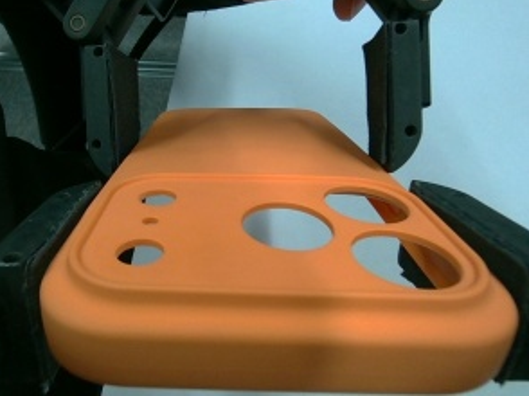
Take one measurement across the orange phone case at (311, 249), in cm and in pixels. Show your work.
True size ≈ 7.0 cm
Edge pixels: (64, 245), (474, 253)
Apparent size = √((474 − 64)² + (253 − 245)²) = 410 px
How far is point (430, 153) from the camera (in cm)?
26.5
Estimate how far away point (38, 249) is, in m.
0.064
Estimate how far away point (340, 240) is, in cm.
6.9
